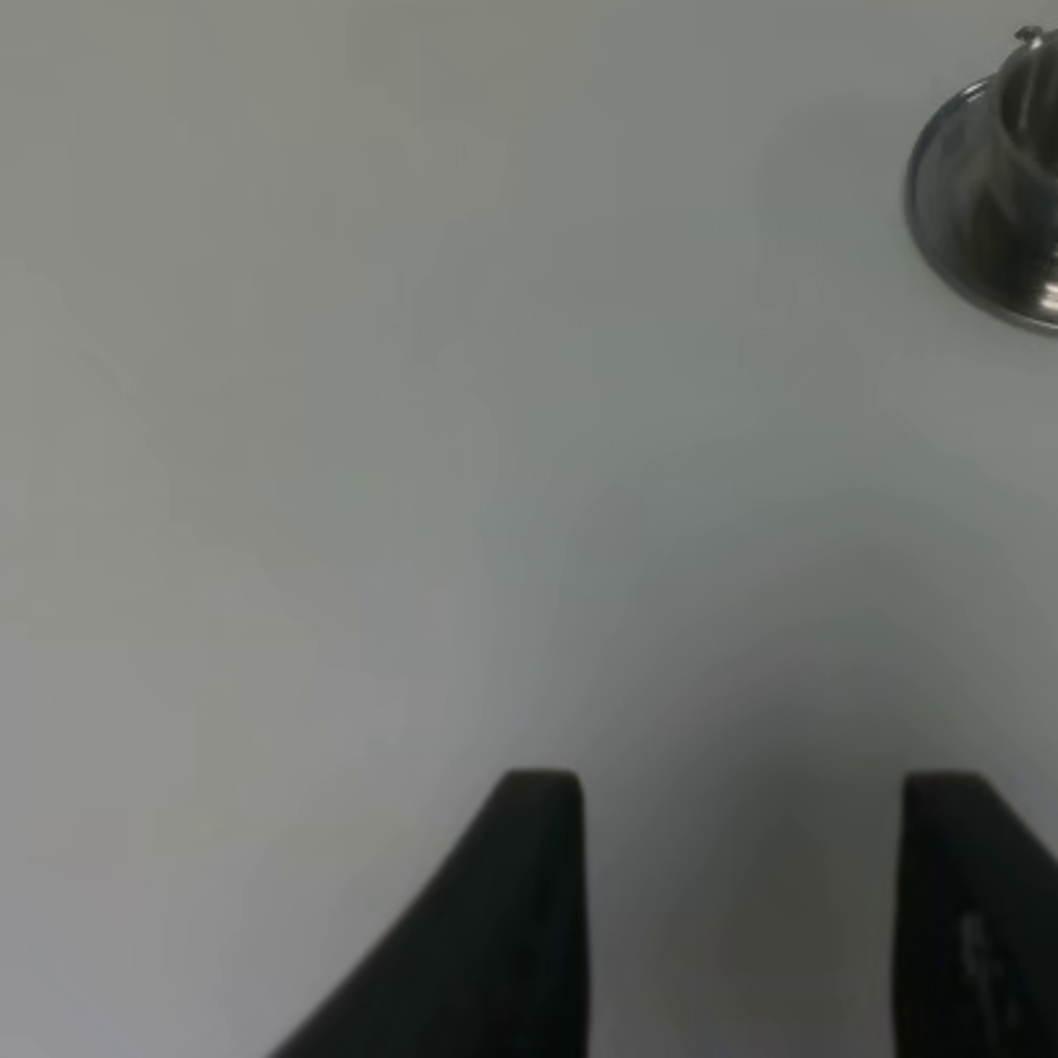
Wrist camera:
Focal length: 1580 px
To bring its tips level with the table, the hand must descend 22.2 cm.
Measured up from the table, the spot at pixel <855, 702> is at 0.0 cm.
